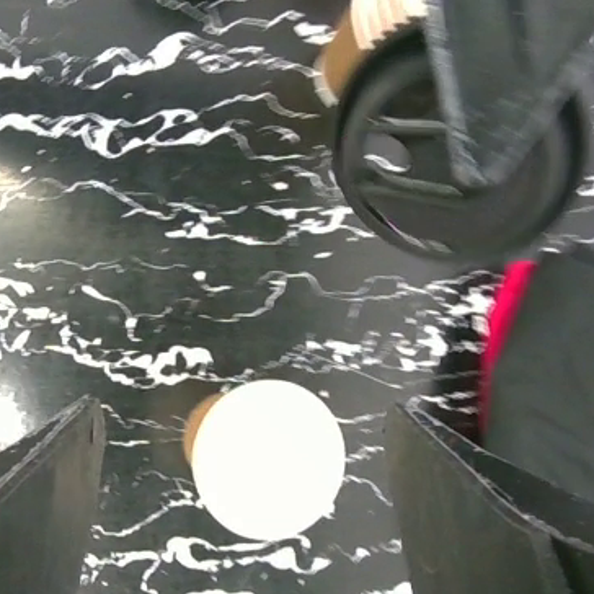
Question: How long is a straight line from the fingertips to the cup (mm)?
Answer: 218

